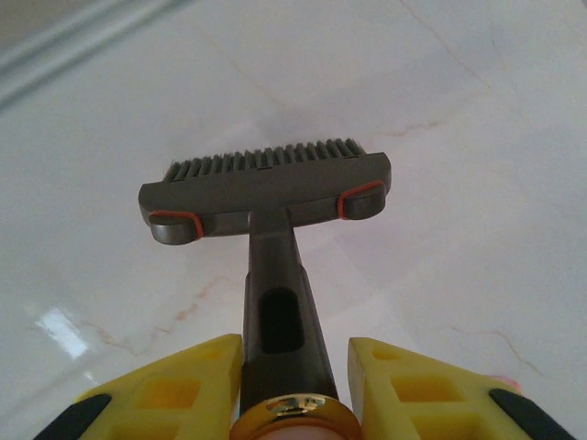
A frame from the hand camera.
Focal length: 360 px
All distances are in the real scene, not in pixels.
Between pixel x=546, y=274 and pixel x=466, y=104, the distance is 7.4 in.
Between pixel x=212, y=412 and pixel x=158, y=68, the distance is 11.4 in.
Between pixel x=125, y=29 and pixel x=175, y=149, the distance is 4.1 in.
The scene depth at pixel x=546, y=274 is 14.1 in.
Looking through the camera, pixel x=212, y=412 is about 2.4 in away.
